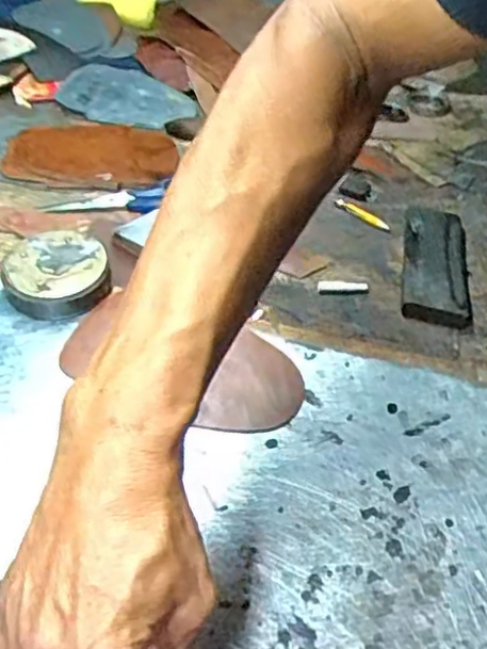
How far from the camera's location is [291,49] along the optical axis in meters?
0.32

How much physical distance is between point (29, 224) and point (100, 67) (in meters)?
0.33

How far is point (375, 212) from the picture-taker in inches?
25.88

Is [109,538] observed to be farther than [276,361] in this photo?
No

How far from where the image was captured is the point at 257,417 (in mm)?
448

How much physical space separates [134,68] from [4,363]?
0.52 m

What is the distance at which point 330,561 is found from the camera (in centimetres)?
38.2

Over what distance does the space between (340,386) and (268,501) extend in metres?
0.10

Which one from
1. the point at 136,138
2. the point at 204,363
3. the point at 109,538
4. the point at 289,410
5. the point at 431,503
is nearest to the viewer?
the point at 109,538

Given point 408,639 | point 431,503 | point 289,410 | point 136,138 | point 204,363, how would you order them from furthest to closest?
point 136,138 → point 289,410 → point 431,503 → point 408,639 → point 204,363

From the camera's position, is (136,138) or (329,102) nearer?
(329,102)

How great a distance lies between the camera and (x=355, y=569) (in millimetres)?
379

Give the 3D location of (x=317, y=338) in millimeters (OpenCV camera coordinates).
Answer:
(53, 10, 499)

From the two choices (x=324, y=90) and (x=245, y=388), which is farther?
(x=245, y=388)

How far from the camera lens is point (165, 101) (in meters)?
0.82

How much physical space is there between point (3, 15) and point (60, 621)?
898mm

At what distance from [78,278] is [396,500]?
10.49 inches

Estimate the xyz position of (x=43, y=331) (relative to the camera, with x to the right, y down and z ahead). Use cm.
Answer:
(-14.3, 0.5, 49.6)

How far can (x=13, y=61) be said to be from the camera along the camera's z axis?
81.4 centimetres

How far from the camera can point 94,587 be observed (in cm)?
25.9

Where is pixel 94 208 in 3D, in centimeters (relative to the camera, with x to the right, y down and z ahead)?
(-13.8, -10.8, 63.9)

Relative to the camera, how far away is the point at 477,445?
432 millimetres

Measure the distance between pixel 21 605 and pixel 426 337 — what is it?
37.1cm
